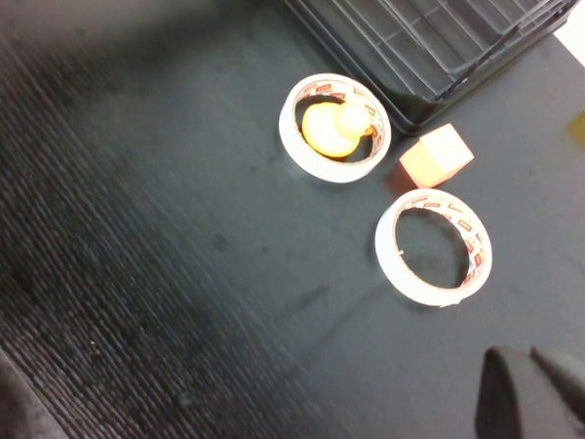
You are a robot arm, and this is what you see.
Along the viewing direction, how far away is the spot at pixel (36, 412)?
The spot at pixel (36, 412) sits about 36.3 centimeters away.
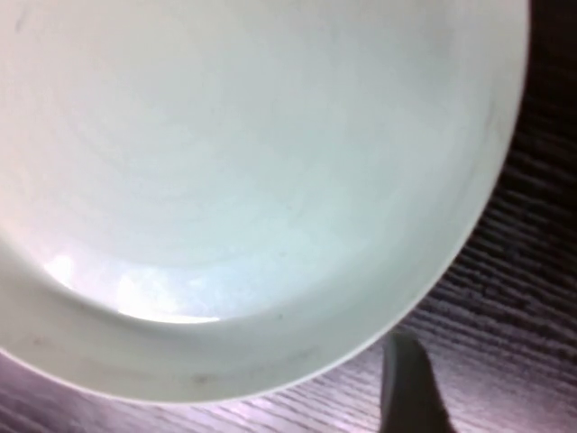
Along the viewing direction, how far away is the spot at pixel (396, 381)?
The spot at pixel (396, 381) sits about 9.6 centimeters away.
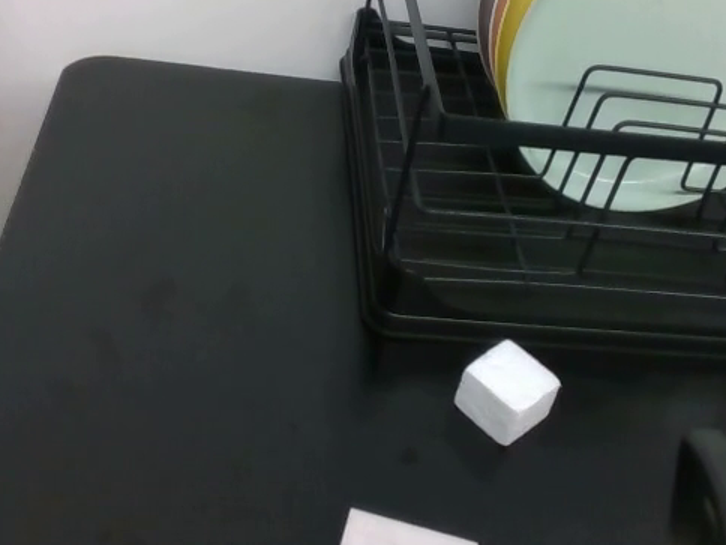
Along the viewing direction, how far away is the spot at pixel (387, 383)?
The spot at pixel (387, 383) sits about 46.2 centimeters away.
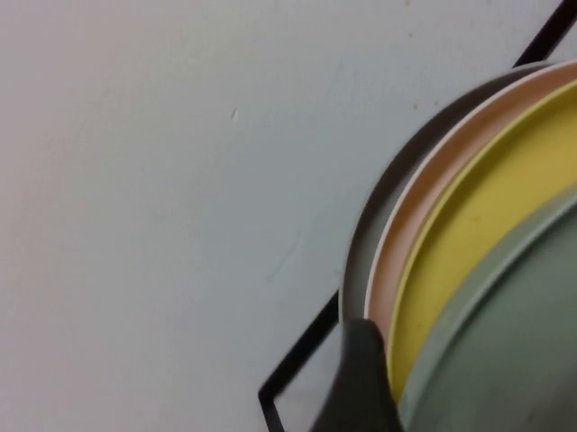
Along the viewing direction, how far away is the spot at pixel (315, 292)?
The spot at pixel (315, 292) sits about 35.4 centimeters away.
